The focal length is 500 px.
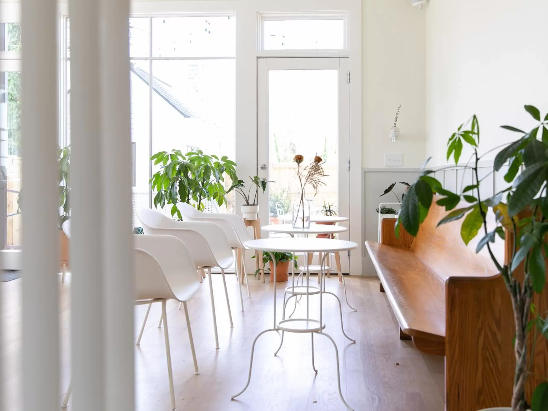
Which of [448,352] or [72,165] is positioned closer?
[72,165]

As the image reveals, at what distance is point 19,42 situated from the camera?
77 cm

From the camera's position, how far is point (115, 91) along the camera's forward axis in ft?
2.63

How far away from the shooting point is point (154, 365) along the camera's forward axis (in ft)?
8.38

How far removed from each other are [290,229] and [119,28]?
243 centimetres

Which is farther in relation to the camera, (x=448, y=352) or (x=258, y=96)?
(x=258, y=96)

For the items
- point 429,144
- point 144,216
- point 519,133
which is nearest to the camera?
point 519,133

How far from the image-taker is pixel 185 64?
5.53 metres

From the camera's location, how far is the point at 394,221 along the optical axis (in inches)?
160

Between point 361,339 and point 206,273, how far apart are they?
2560 millimetres

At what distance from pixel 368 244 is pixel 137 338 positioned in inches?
78.3

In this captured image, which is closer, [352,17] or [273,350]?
[273,350]

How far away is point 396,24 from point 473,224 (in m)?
4.47

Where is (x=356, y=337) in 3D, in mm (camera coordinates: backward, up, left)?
(-3059, -813, -509)

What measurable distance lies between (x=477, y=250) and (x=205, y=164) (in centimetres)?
412

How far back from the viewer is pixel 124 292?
797 millimetres

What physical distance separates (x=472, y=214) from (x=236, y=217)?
3.11 m

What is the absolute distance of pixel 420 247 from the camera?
362 cm

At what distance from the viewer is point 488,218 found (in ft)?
7.82

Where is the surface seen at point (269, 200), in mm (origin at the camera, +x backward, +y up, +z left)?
(-5410, 55, 47)

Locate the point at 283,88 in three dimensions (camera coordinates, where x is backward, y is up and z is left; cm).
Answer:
(-538, 126, -10)

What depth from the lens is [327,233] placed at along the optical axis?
3.24 meters

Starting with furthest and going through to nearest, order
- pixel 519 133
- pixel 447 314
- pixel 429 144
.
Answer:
pixel 429 144 > pixel 519 133 > pixel 447 314
